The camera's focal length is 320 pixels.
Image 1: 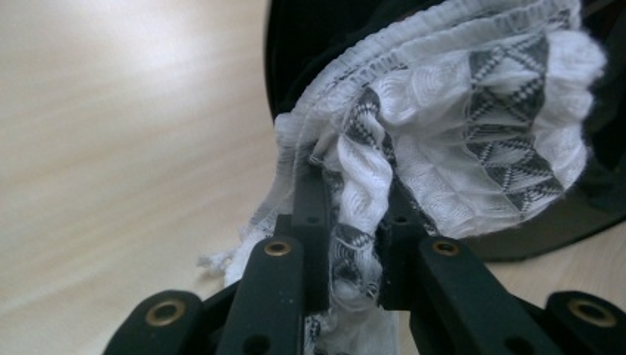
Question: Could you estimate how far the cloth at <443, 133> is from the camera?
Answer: About 8.8cm

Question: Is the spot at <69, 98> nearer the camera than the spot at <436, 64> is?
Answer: No

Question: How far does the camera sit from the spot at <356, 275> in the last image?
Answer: About 8.0cm

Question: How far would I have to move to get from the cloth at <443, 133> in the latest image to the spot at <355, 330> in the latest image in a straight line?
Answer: About 5.8cm

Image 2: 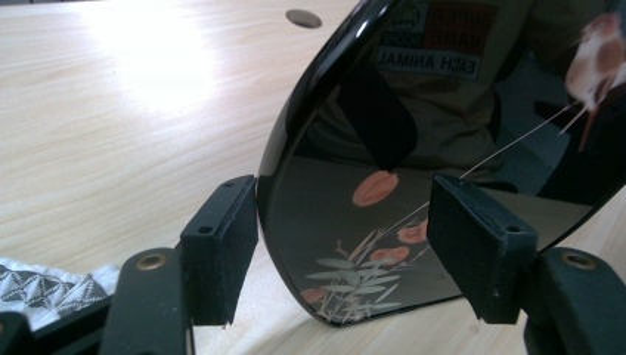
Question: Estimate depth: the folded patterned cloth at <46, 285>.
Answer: About 16.4cm

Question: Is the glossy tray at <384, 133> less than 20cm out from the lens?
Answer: Yes

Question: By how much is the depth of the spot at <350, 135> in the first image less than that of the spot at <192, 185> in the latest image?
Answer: 13.8cm

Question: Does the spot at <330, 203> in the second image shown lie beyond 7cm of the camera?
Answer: Yes

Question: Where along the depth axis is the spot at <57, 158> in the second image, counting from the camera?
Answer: About 21.1cm

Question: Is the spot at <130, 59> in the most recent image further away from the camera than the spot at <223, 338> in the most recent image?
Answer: Yes

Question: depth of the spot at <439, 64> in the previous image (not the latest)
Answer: About 7.9cm

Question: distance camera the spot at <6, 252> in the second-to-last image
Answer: About 13.7cm

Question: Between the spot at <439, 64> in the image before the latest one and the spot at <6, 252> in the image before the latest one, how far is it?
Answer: About 18.3cm

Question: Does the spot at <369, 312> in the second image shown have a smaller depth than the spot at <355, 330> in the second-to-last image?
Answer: No

